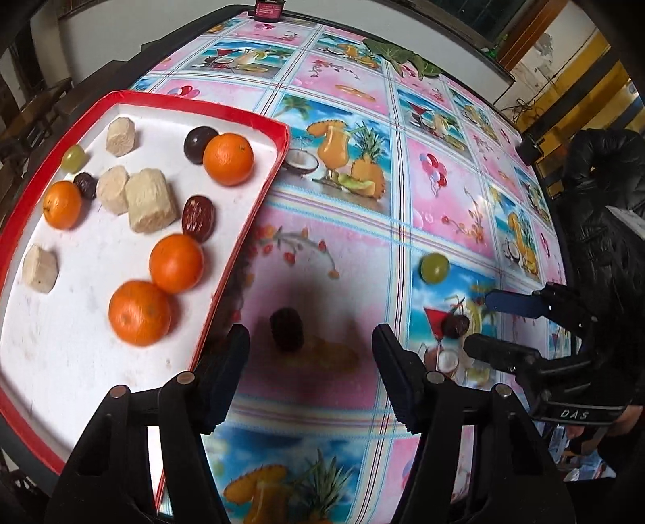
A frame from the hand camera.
Input: Where along the depth axis is the dark date, counting from the camera? (in centimetres)
Output: 13.7cm
Input: Set the gripper width for the dark date: how wide is it? (in centimetres)
Output: 1.8cm
Input: What would a ruler say the dark date is, lengthwise? (in centimetres)
Output: 2.8cm
Input: So how far away from us is the green grape in this picture? (in centimetres)
Output: 17.5cm
